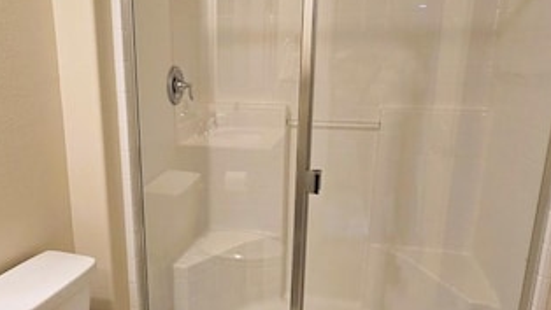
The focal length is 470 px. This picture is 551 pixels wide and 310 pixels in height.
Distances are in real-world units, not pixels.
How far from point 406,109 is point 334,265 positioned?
2.72 ft

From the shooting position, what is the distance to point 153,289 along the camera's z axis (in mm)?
2013

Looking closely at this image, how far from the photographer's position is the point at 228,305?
221 cm

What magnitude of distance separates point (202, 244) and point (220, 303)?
30 cm

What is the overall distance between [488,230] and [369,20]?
1071mm

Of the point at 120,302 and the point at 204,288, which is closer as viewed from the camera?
the point at 120,302

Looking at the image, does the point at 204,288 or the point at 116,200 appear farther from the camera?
the point at 204,288

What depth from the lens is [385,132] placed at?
2320mm

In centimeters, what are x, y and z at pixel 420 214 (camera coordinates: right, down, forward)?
(69, 29, 235)

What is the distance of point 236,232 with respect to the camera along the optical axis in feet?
7.86

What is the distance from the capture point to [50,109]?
154 cm

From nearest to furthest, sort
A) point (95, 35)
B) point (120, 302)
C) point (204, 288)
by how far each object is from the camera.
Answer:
point (95, 35)
point (120, 302)
point (204, 288)

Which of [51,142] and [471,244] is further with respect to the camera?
[471,244]

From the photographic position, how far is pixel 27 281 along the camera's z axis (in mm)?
1303

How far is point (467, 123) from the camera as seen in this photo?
225cm

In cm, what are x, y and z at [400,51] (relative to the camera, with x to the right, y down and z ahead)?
(57, -47, 227)

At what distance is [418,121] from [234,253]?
1.08 meters

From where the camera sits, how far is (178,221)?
7.12 feet

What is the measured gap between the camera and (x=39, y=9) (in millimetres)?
1478

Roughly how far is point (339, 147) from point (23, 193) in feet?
4.73

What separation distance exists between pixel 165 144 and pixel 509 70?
1469mm

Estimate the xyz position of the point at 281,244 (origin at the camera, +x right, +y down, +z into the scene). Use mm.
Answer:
(21, 445, 2310)

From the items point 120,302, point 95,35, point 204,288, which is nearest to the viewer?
point 95,35
